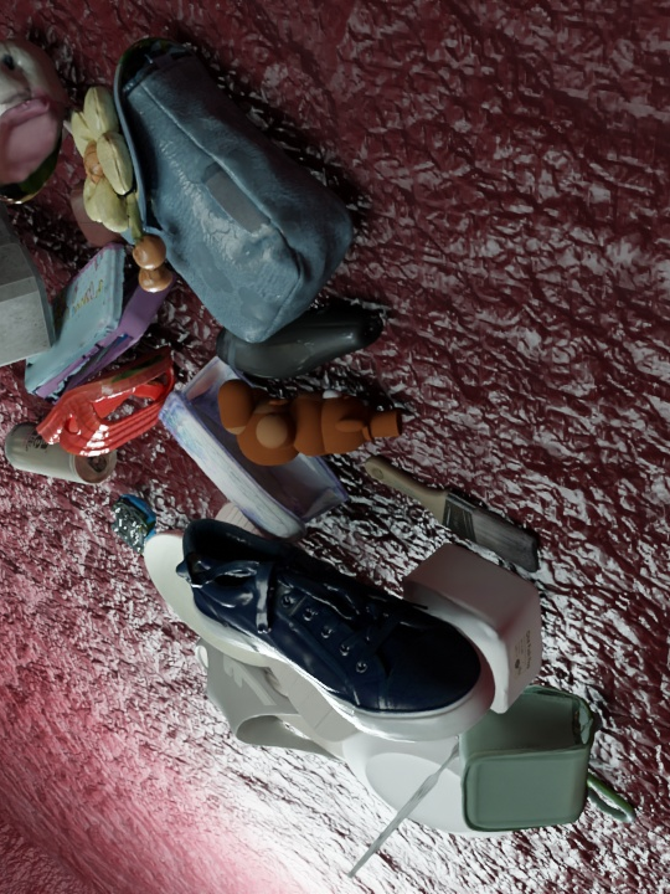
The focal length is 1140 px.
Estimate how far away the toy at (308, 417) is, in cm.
82.5
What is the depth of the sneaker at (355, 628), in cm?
84.6
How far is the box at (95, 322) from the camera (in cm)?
94.8
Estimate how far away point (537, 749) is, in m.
0.881
